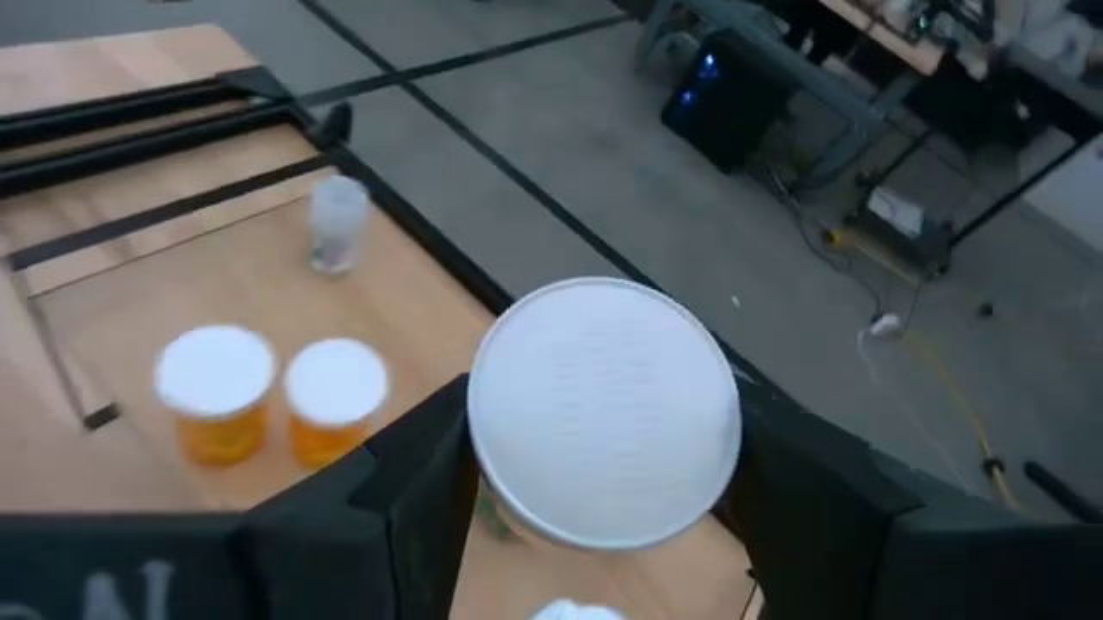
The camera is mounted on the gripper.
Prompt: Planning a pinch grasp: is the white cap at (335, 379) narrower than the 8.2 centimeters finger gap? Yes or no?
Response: Yes

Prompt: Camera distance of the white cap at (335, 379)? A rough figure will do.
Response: 26 centimeters, roughly.

